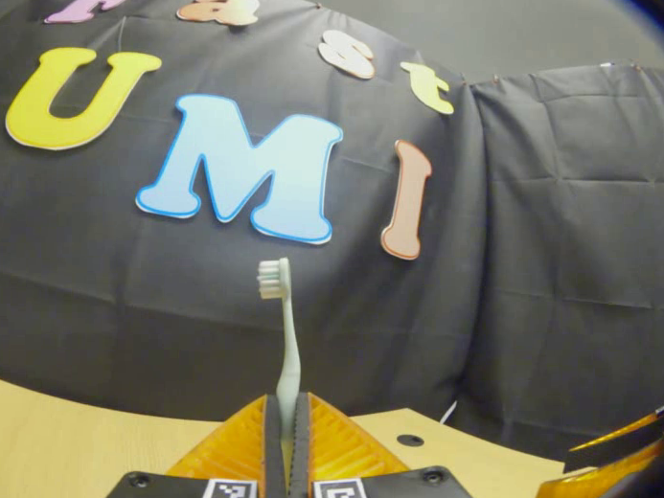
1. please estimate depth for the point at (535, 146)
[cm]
About 82.9 cm.
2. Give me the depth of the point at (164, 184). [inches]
About 20.3 in.
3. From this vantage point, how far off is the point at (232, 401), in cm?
About 55.1 cm.
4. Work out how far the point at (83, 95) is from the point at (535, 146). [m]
About 1.304 m.
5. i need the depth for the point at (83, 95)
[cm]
About 42.6 cm.
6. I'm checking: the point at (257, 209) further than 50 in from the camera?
No.
